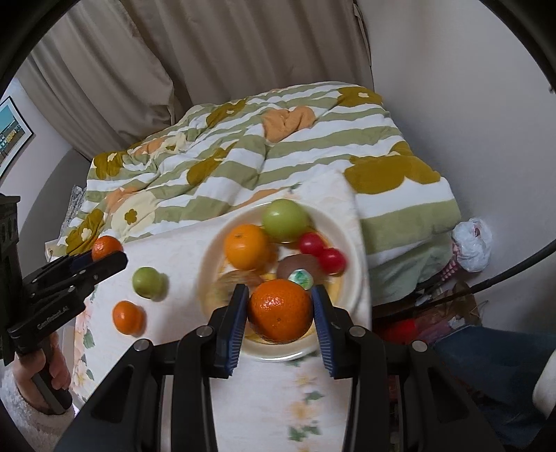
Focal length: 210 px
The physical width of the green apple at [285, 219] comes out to 5.2 cm.
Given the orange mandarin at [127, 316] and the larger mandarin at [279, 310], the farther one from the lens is the orange mandarin.
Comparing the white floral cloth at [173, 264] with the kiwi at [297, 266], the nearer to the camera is the kiwi.
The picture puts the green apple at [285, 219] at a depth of 23.9 cm.
